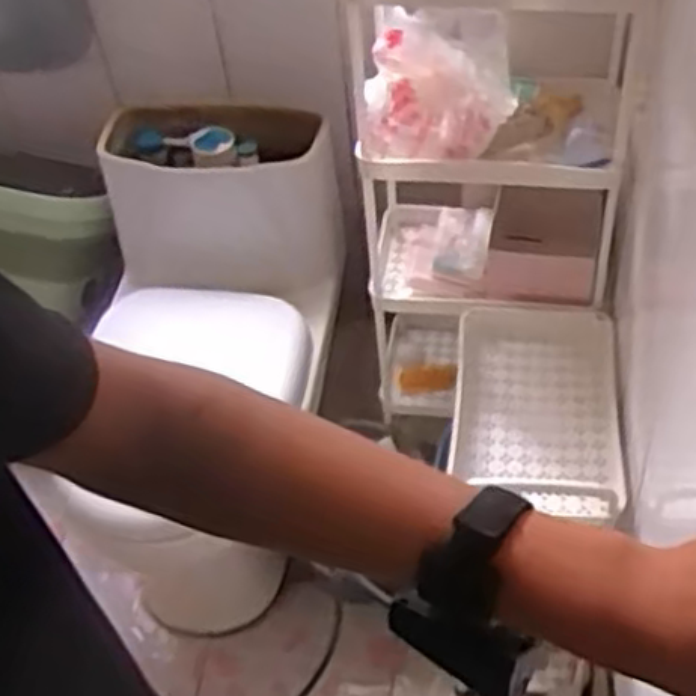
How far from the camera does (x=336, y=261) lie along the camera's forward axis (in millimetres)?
1551

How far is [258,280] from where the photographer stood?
1.55 meters

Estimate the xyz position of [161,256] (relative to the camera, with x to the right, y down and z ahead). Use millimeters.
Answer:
(-285, -143, 1544)

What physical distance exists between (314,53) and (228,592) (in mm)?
887

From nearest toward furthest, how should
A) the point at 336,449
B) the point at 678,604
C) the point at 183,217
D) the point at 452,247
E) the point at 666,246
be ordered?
1. the point at 678,604
2. the point at 336,449
3. the point at 666,246
4. the point at 452,247
5. the point at 183,217

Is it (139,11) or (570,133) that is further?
(139,11)

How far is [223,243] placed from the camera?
1.53 meters

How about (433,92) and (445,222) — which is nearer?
(433,92)

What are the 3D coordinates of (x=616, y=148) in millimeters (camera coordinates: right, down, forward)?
(318, -236, 1096)

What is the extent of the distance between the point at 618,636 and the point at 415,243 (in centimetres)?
105.1

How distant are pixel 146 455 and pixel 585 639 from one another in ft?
0.66

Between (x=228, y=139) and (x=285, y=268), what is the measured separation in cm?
21.6

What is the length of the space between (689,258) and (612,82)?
0.25 m

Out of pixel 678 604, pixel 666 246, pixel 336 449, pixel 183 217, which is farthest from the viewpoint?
pixel 183 217

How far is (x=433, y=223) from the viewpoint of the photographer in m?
1.42

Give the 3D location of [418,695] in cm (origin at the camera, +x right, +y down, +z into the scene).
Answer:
(11.0, 53.0, 146.8)

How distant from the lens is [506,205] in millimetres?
1347

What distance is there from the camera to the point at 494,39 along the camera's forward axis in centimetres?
110.1

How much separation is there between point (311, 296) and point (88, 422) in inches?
44.92

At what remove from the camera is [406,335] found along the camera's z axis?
1.58 m

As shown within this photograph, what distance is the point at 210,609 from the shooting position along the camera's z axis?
5.161 ft

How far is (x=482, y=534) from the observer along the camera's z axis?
39.2 centimetres

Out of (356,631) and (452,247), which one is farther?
(356,631)
